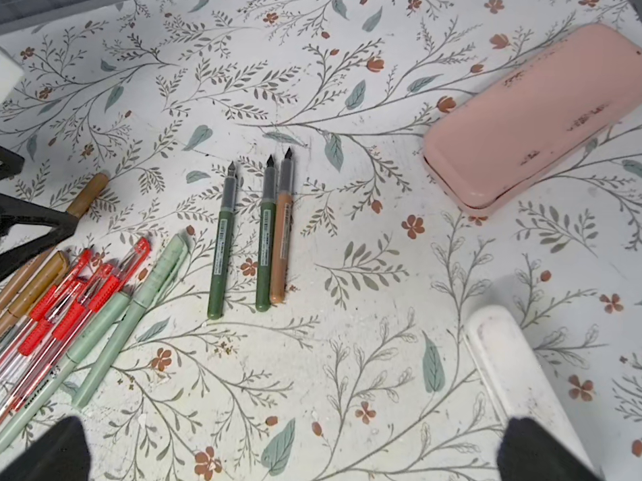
[request] please estimate depth for the pink case
Measure in centimetres. Number only.
[reply] 32.0
[request] If you stretched a string from the pink case at pixel 589,78 straight to the dark green pen at pixel 229,182, how long would it be? Measure in centimetres. Number only.
[reply] 28.1
[request] Could you tell me the width of the pink case? Measure in centimetres. Number only.
[reply] 7.0
[request] Actual length of the pink case, please. Measure in centimetres. Number only.
[reply] 16.7
